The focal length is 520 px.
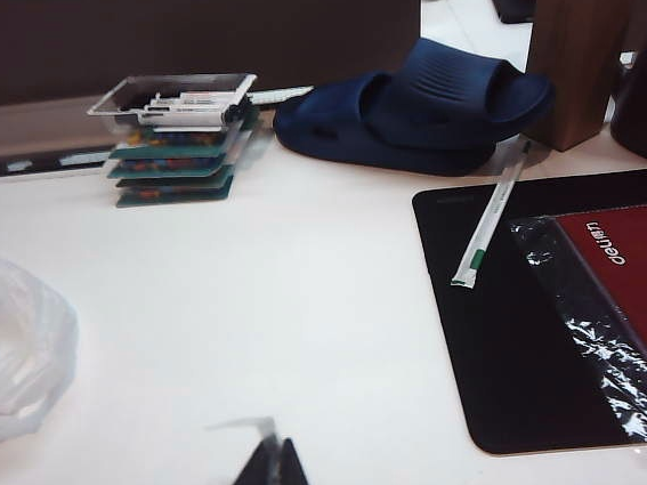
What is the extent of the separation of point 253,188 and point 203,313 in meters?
0.192

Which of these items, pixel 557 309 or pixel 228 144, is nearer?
pixel 557 309

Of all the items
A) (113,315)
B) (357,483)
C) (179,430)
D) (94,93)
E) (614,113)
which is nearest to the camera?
(357,483)

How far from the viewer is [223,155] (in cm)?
59.2

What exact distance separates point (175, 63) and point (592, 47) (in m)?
0.508

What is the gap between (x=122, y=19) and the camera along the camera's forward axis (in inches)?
26.54

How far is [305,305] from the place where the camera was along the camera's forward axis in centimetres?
43.7

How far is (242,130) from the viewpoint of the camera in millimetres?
658

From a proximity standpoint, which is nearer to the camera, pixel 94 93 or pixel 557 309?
pixel 557 309

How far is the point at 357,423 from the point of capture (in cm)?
34.6

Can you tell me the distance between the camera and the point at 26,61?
27.96 inches

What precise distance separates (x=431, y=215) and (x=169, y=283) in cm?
25.9

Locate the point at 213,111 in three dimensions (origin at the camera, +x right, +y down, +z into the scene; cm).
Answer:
(-12.4, -14.8, 58.8)

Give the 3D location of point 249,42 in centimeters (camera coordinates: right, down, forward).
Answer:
(-9.8, -26.4, 69.2)

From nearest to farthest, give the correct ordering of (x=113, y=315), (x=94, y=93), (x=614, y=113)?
(x=113, y=315) < (x=614, y=113) < (x=94, y=93)

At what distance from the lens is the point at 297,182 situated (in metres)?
0.591

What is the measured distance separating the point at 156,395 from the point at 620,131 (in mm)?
539

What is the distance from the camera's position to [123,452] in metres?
0.351

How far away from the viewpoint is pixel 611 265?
424 mm

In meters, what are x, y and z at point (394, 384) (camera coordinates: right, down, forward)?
(0.050, 0.100, 0.367)

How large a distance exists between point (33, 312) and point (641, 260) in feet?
1.609

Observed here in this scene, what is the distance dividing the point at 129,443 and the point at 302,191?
0.312 meters

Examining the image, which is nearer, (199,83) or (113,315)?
(113,315)
